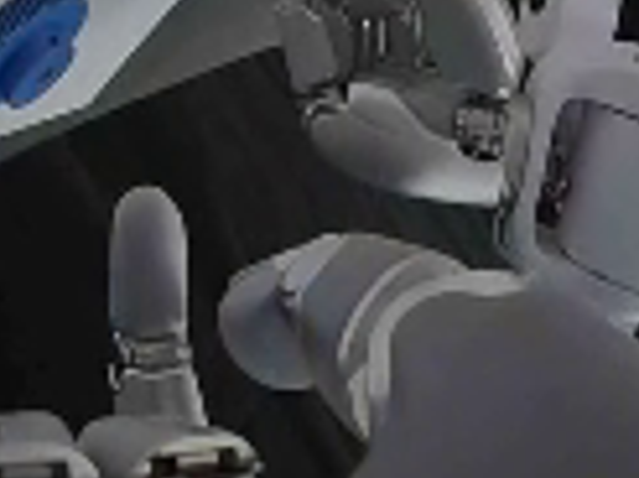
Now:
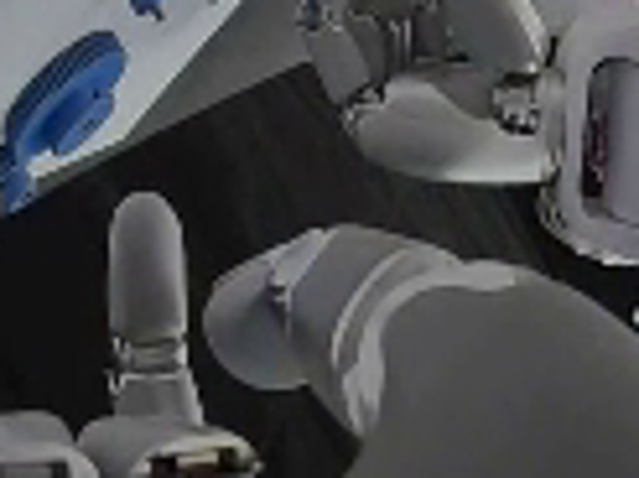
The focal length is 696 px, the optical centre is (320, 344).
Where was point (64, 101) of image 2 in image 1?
[19, 46]
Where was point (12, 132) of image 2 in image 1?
out of view
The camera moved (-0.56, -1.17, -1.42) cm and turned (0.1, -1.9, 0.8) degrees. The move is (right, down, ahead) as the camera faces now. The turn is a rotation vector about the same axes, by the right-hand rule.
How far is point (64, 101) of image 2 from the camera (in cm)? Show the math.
Match in image 1: (19, 46)
Lens distortion: too large to triangulate
Depth by eye ≈ 26.8 cm
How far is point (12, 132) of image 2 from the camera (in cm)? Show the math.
Match in image 1: out of view, so can't triangulate
Depth by eye ≈ 26.6 cm
